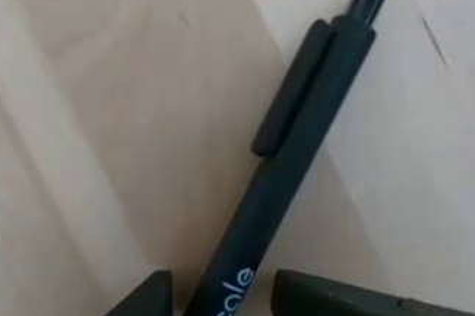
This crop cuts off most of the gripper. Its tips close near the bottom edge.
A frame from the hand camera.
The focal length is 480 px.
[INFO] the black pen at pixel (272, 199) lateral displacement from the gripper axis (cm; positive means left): -1
